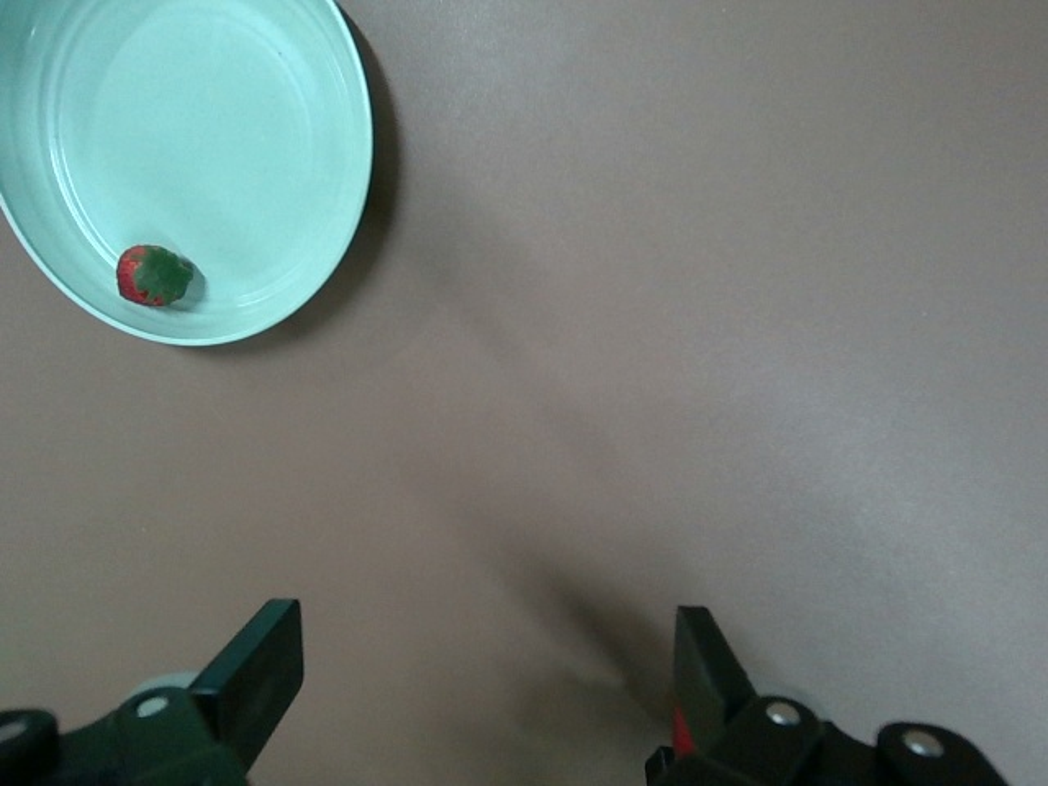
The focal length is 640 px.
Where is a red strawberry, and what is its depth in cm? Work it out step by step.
Location: (154, 277)
Edges: (154, 246), (154, 305)
Size in pixels = 305 - 246 = 59 px
True size: about 2.9 cm
Distance = focal length * true size / size in pixels = 640 * 2.9 / 59 = 31.5 cm
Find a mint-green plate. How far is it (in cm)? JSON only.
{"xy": [198, 130], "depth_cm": 31.4}
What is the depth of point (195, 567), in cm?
36.9
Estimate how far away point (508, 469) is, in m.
0.33
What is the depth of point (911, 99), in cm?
27.5
